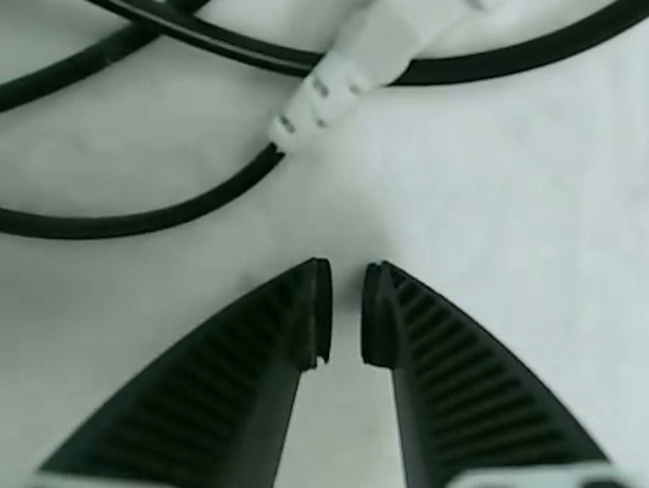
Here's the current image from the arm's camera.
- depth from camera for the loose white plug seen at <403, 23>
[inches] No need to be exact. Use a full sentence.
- The camera is separated from the loose white plug seen at <403, 23> by 3 in.
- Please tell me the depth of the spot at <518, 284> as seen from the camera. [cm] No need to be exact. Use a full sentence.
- The camera sees the spot at <518, 284> at a depth of 12 cm.
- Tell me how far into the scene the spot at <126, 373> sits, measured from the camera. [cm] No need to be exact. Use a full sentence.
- The camera is separated from the spot at <126, 373> by 13 cm.
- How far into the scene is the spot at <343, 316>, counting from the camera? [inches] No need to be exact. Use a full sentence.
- The spot at <343, 316> has a depth from the camera of 5 in.
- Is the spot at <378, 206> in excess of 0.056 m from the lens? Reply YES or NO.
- YES.
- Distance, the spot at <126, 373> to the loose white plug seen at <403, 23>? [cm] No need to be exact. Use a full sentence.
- The straight-line distance between the spot at <126, 373> and the loose white plug seen at <403, 23> is 8 cm.
